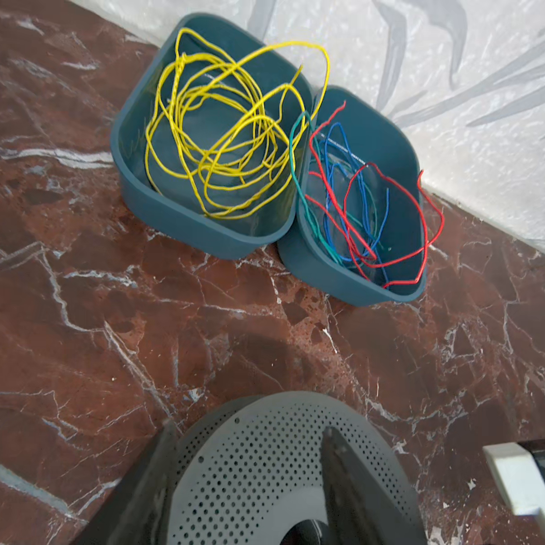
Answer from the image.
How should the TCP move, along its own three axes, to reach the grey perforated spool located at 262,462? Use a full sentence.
Measured from the fingertips in the gripper frame, the grey perforated spool located at 262,462 lies 1.1 centimetres to the right, 10.0 centimetres down and 6.1 centimetres forward.

